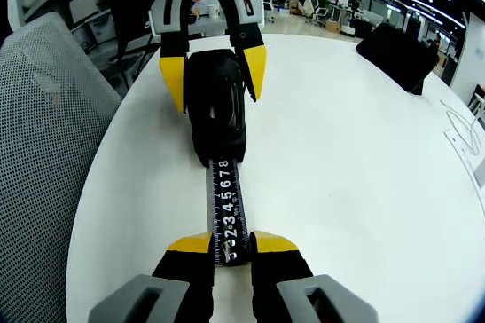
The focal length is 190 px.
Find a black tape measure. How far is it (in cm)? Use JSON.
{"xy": [230, 235], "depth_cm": 11.6}
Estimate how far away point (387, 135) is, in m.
0.179
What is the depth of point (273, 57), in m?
0.333
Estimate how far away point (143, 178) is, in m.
0.162
